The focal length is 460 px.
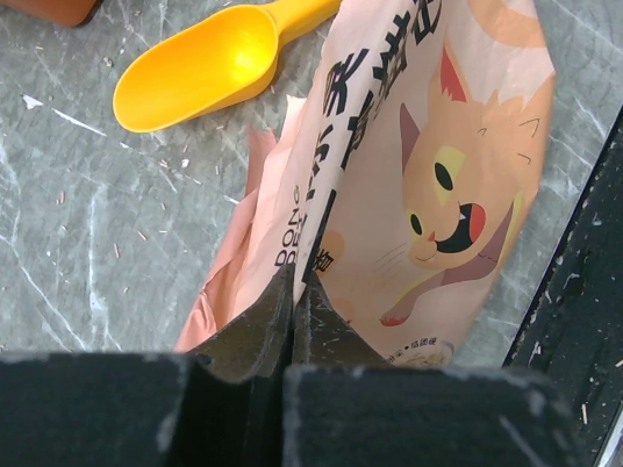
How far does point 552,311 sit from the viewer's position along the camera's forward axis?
0.872ft

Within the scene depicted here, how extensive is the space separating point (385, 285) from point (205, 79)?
8.53 inches

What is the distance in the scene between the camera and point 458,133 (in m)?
0.185

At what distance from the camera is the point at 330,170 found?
0.124 meters

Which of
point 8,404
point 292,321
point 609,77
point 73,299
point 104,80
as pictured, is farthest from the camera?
point 104,80

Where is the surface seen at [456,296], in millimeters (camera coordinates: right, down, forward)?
(65, 28, 204)

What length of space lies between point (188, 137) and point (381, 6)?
0.237 metres

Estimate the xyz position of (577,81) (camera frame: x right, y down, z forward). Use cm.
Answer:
(17.3, -9.9, 28.8)

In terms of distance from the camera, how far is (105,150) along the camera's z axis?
359 millimetres

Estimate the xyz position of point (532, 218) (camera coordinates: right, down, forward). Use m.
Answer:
(0.137, -0.009, 0.279)

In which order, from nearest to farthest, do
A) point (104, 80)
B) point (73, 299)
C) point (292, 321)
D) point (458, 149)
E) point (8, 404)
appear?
point (8, 404)
point (292, 321)
point (458, 149)
point (73, 299)
point (104, 80)

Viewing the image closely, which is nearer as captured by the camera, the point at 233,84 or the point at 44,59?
the point at 233,84

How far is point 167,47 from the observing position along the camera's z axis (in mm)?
304

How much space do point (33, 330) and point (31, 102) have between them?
19.1 centimetres

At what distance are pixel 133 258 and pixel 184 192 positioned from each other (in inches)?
2.41

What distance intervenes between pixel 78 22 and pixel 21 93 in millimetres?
79

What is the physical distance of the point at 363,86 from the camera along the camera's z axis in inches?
5.03

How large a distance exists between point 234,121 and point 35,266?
0.191 metres

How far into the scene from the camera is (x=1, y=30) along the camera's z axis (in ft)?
1.343

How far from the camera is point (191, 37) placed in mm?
308

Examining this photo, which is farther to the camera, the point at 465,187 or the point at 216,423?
the point at 465,187

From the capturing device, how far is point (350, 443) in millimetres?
31

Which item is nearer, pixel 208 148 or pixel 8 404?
pixel 8 404
